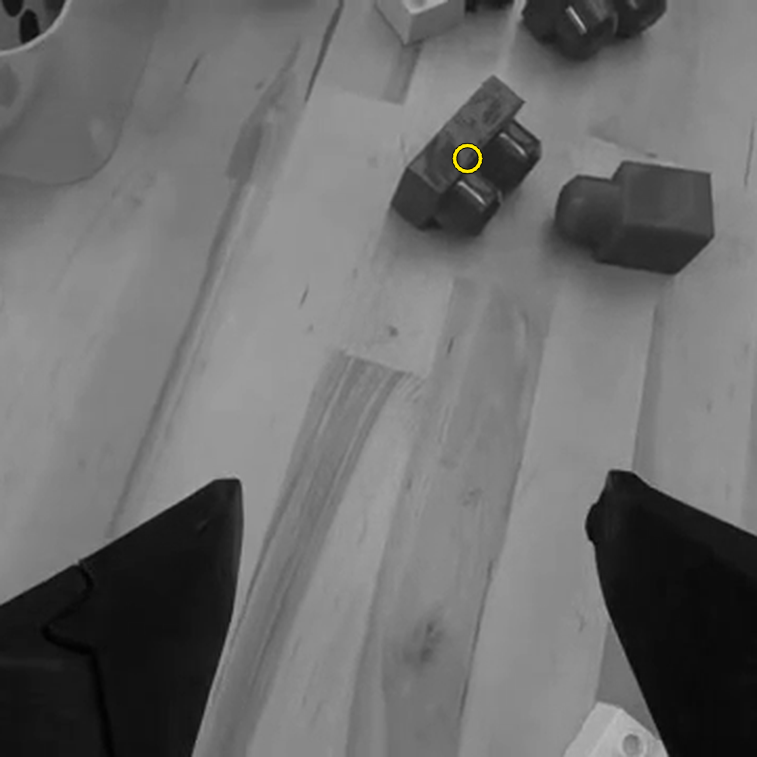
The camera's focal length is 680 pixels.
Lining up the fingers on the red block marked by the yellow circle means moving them 3.6 cm right and 4.7 cm up.
